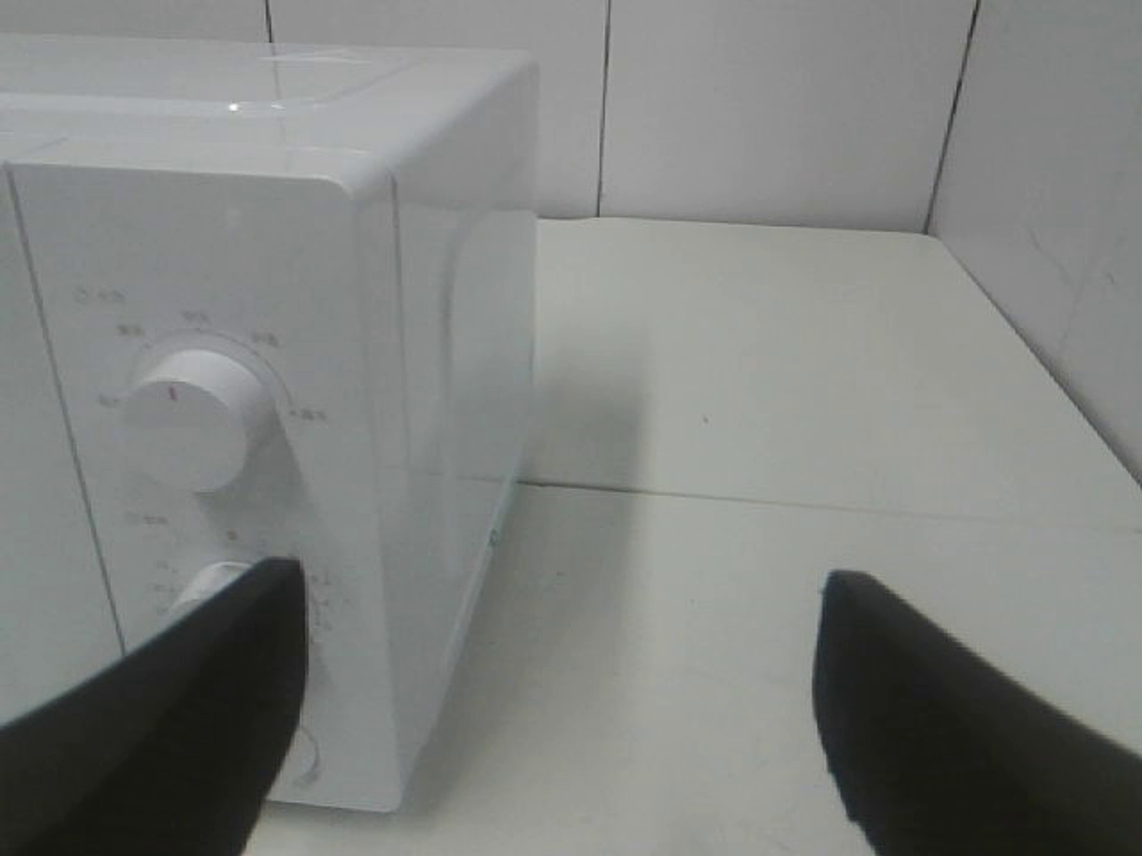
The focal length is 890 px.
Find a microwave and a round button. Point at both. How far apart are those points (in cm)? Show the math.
Microwave: at (268, 245), depth ~ 23.5 cm
Round button: at (200, 411), depth ~ 24.2 cm
Difference across the image ~ 4.8 cm
Depth difference = 24.2 - 23.5 = 0.7 cm
Straight-line distance = sqrt(difference across the image**2 + depth difference**2) = sqrt(4.8**2 + 0.7**2) = 4.9 cm
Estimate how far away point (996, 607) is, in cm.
45.6
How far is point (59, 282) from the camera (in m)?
0.24
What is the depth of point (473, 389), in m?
0.39
